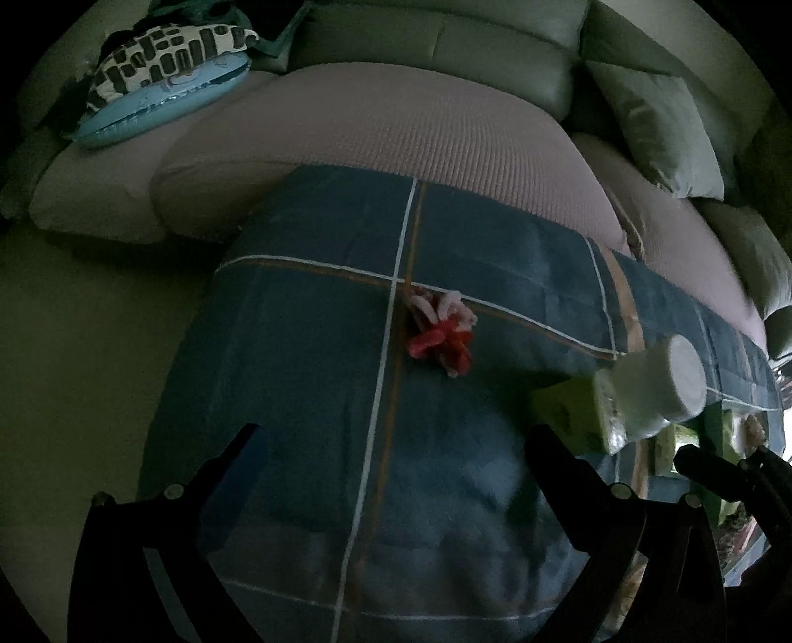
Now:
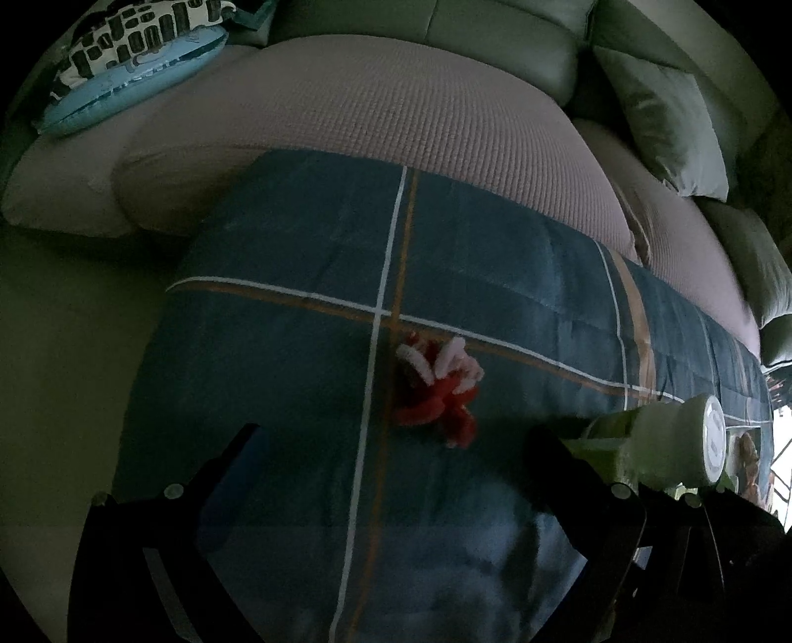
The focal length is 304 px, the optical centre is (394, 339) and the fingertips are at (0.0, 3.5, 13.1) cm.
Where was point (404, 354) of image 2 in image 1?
[413, 301]
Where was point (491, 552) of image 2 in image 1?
[494, 488]
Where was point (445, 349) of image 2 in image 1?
[445, 298]
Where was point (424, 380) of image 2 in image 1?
[429, 320]
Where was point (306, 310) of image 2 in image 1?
[337, 278]
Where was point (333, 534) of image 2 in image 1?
[351, 452]
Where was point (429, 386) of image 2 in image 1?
[434, 325]
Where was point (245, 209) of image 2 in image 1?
[284, 208]
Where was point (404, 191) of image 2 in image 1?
[414, 196]
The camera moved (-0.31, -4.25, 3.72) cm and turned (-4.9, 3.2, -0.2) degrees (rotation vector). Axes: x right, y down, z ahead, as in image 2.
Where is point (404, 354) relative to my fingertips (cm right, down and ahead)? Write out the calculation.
Match in image 1: (413, 301)
Lens distortion: small
With the camera's turn undone = (413, 301) rotated by (4.9, -3.2, 0.2) degrees = (396, 274)
Shift in y = 274 - 354 = -80 px
Pixels from centre = 274 - 339 = -65 px
Depth = (focal length * move down - pixels from centre * move ahead) / shift = (304 * (-4.25) - (-65) * 3.72) / (-80) = (-1292 - (-241.8)) / (-80) = -1050.2 / (-80) = 13.1 cm
Right of the camera = (x - centre x) * depth / focal length = (404 - 394) * 13.1 / 304 = 0.4 cm
Down from the camera = (y - centre y) * depth / focal length = (354 - 339) * 13.1 / 304 = 0.6 cm
From the fingertips = (right, down, depth) - fingertips = (0.4, 0.6, 13.1) - (0.0, 3.5, 13.1) = (0.4, -2.9, 0.0) cm
Between the fingers? no
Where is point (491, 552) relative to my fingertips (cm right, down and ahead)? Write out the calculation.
Match in image 1: (494, 488)
Lens distortion: too large to triangulate
Estimated depth ≈ 12.9 cm
Right of the camera ≈ 5.2 cm
Down from the camera ≈ 11.5 cm
From the fingertips = (right, down, depth) - fingertips = (5.2, 11.5, 12.9) - (0.0, 3.5, 13.1) = (5.2, 8.0, -0.2) cm
Between the fingers? no
